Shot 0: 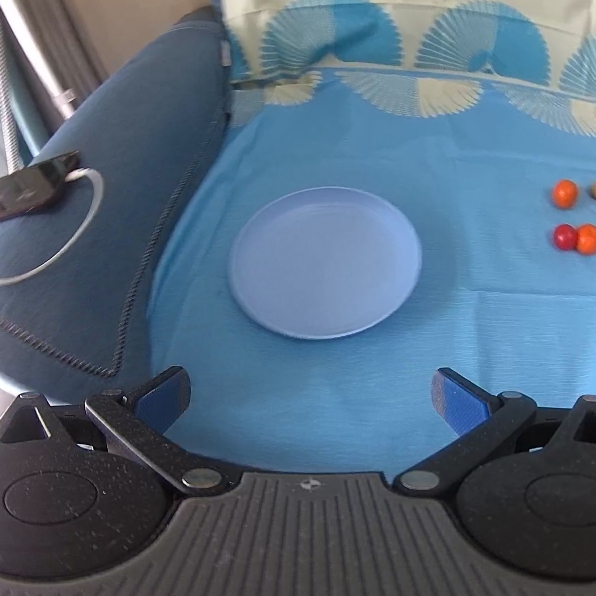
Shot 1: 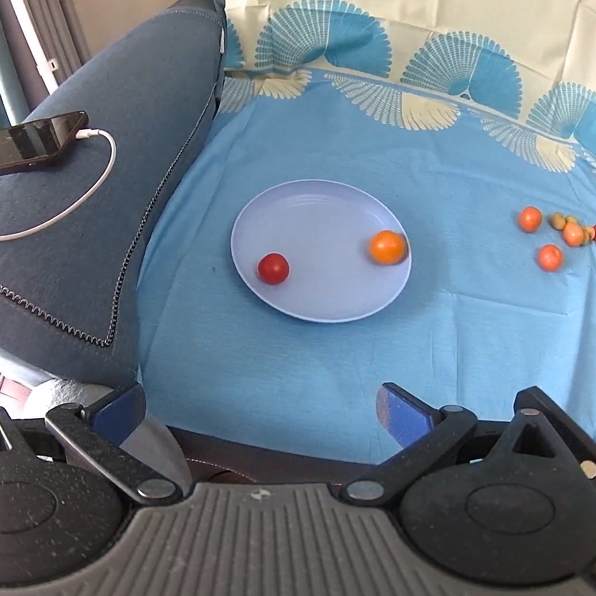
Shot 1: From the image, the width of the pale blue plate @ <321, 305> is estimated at 19.2 cm.
